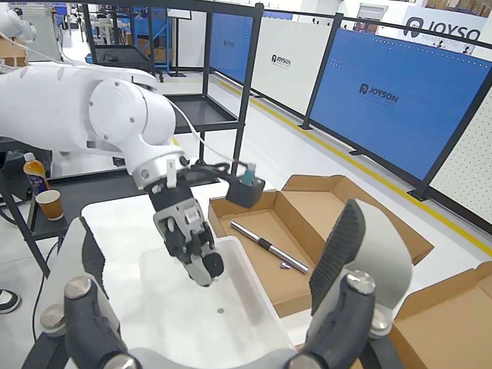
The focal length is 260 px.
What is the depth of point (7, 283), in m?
0.944
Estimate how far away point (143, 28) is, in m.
2.714
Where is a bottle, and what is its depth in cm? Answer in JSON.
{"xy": [33, 172], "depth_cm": 79.1}
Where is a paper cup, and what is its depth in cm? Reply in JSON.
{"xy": [49, 204], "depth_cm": 76.9}
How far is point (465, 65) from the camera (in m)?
1.436
